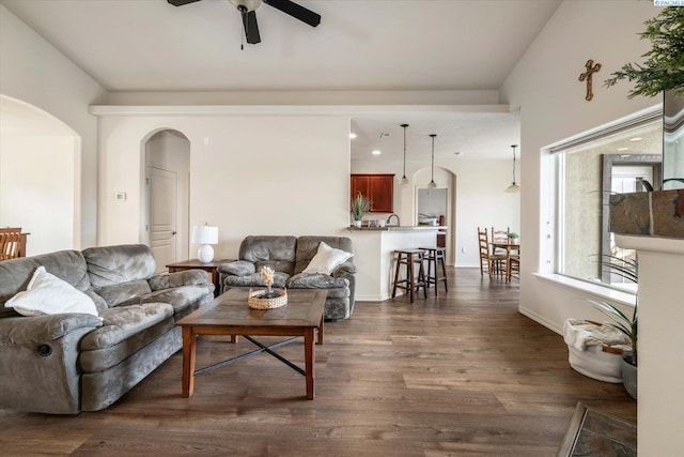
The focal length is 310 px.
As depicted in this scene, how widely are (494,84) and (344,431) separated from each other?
192 inches

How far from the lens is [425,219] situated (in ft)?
32.0

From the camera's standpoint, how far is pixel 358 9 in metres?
3.25

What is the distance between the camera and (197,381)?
2254mm

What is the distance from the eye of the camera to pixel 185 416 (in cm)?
186

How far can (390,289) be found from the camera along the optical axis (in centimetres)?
479

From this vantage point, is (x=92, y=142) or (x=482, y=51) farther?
(x=92, y=142)

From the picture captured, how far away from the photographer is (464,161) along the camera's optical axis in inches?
309

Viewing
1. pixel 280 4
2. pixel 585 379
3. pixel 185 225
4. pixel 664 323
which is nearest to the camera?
pixel 664 323

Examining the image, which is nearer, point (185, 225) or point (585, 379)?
point (585, 379)

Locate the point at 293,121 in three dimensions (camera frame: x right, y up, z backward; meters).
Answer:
(-0.74, 1.62, -4.68)

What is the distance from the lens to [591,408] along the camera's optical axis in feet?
6.04

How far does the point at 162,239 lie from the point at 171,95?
2.56m

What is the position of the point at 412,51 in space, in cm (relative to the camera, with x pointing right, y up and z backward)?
(88, 221, -389)

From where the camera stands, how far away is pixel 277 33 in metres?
3.65

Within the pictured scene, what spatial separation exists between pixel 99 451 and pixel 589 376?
3.20 metres

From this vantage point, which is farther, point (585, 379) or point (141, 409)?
point (585, 379)

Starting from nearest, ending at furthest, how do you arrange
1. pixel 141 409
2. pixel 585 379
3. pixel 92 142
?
pixel 141 409, pixel 585 379, pixel 92 142

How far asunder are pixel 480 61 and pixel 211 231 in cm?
424

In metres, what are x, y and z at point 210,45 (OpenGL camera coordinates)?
(-1.65, 2.29, -3.88)

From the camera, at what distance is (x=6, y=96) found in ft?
11.4

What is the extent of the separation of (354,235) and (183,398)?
308 cm

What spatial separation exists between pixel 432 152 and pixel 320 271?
4.51m
